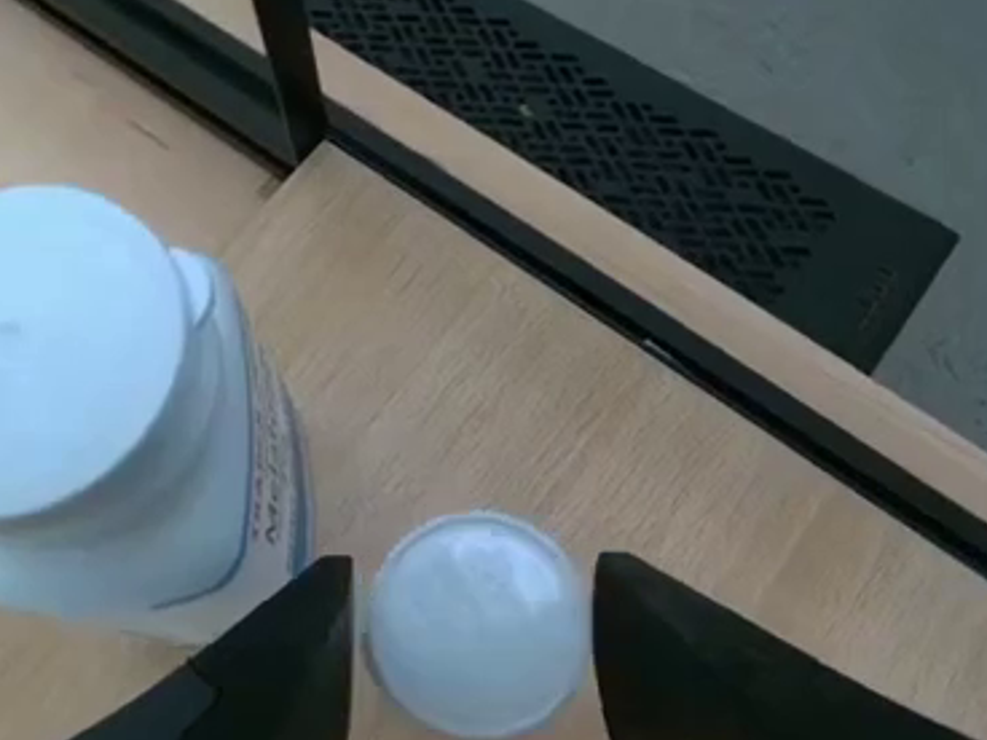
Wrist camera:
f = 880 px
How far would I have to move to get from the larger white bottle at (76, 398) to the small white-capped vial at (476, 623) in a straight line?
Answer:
4.9 centimetres
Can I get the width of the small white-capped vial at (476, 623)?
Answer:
2.5 centimetres
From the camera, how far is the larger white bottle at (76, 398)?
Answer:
9.0 centimetres
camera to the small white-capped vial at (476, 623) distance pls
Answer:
9.8 centimetres
